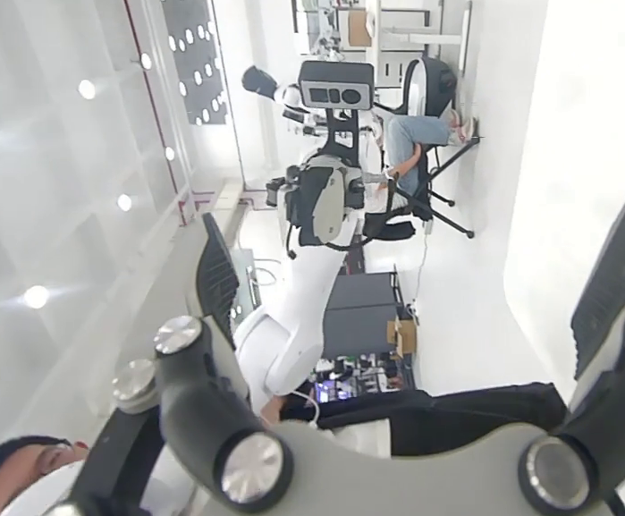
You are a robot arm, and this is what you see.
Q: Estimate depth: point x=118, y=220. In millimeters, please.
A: about 5965 millimeters
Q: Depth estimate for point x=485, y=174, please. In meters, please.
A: about 2.216 meters
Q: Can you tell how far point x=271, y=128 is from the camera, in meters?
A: about 6.660 meters
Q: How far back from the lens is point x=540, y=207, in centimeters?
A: about 45.0 centimeters
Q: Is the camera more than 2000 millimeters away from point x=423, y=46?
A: yes
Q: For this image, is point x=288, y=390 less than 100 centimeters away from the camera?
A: yes
